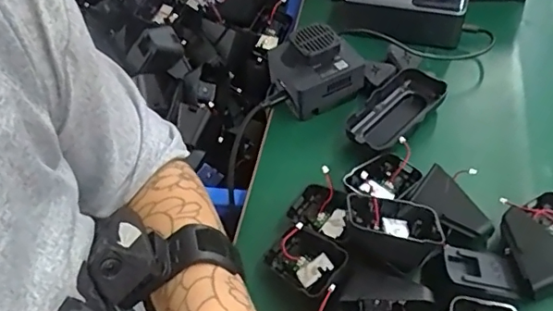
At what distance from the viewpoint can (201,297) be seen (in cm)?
27.4

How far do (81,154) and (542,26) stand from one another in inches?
22.25

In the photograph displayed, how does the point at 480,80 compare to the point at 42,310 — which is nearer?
the point at 42,310

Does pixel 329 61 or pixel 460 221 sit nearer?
pixel 460 221

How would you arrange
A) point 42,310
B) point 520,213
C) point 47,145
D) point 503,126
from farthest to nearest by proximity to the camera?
point 503,126 → point 520,213 → point 47,145 → point 42,310

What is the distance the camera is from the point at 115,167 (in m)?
0.333

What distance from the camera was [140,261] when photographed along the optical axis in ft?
0.914

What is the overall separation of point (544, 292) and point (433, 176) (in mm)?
116

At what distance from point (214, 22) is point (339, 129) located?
20.3 centimetres

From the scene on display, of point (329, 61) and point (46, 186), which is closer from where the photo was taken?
point (46, 186)

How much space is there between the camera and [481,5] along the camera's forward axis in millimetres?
624

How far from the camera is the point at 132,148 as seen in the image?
1.134 ft

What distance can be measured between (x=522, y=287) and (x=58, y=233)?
1.068ft

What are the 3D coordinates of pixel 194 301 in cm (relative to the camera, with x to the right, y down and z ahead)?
(-4.2, 7.5, 27.2)

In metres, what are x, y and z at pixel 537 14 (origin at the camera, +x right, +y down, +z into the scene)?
(0.315, -0.170, 0.638)

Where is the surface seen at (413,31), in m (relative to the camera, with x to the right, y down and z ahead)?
(0.152, -0.138, 0.586)

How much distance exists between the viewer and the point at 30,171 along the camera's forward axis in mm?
231

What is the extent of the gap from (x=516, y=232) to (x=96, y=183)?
0.307 m

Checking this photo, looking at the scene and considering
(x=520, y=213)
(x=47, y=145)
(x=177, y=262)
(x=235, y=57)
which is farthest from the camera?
(x=235, y=57)

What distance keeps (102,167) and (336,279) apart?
0.183m

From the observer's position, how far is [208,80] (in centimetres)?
60.4

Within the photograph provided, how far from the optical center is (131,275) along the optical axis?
0.920 feet

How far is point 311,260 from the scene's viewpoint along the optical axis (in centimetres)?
43.1
